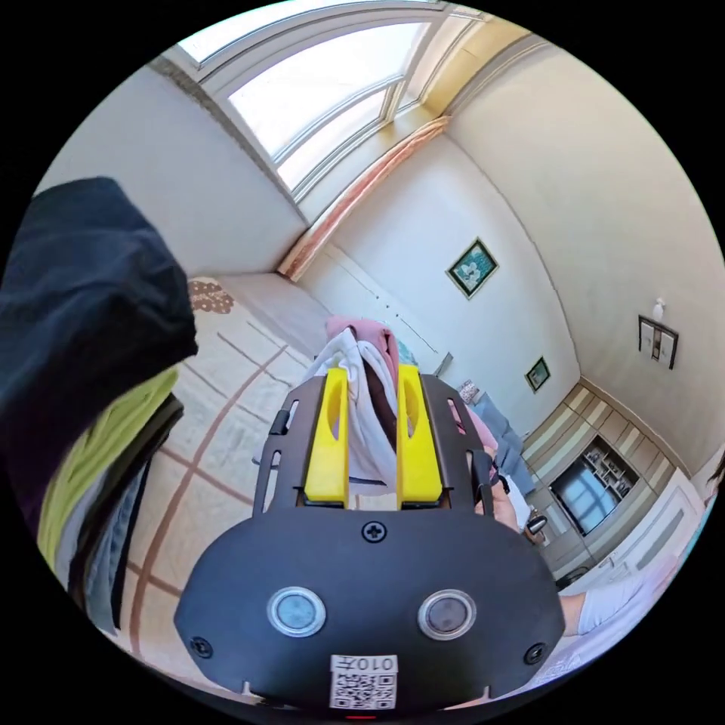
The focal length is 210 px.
Looking at this photo, what's the depth of the surface at [513, 304]?
A: 7.7 feet
B: 11.2 feet
A: 7.7 feet
What is the depth value of the surface at [508, 350]?
A: 8.5 feet
B: 17.5 feet
C: 36.1 feet
A: 8.5 feet
How far is the surface at [508, 350] away from the surface at [347, 306]?
A: 7.5 feet
B: 19.9 feet
C: 12.3 feet
A: 7.5 feet
I want to know how far the surface at [293, 254] is from the camera.
A: 19.1 feet
B: 9.8 feet
C: 5.0 feet
D: 2.6 feet
C: 5.0 feet
Can you tell how far the surface at [347, 306] is from the camera?
A: 10.4 feet
B: 6.9 feet
B: 6.9 feet
